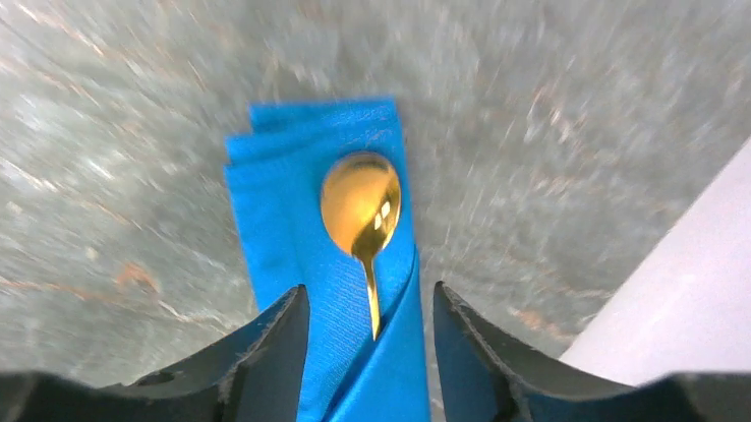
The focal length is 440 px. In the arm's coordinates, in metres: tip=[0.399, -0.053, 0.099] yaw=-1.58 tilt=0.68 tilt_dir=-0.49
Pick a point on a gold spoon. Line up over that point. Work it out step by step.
Gold spoon: at (361, 208)
Spot straight below the gripper: (323, 243)
Gap right in the image ≈ 0.017 m
Gap up in the image ≈ 0.017 m
Image right, in the arm's axes = (cos(yaw), sin(yaw)) = (cos(-1.58), sin(-1.58)) = (-0.009, -1.000)
Image up, in the arm's axes = (-sin(yaw), cos(yaw)) = (1.000, -0.009)
Move = gap right · image right + gap up · image up = 0.017 · (-0.009, -1.000) + 0.017 · (1.000, -0.009) = (0.017, -0.017) m
New position = tip + move = (0.399, -0.053) + (0.017, -0.017) = (0.416, -0.070) m
Distance to move = √(0.017² + (-0.017)²) = 0.024 m
Lined up to begin with (within 0.02 m)? 0.024 ≥ 0.02, so no
